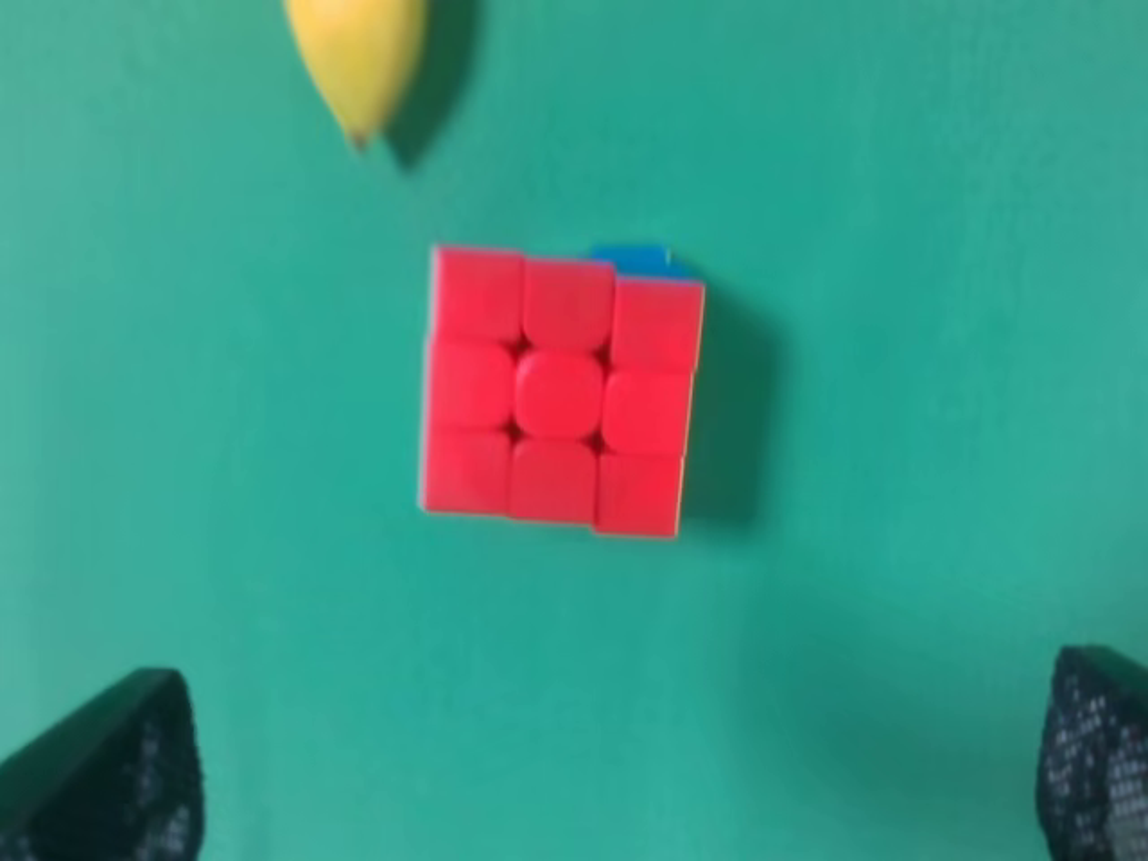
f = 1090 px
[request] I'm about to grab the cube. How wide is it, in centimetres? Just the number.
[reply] 5.9
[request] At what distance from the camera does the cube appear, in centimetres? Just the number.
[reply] 24.0
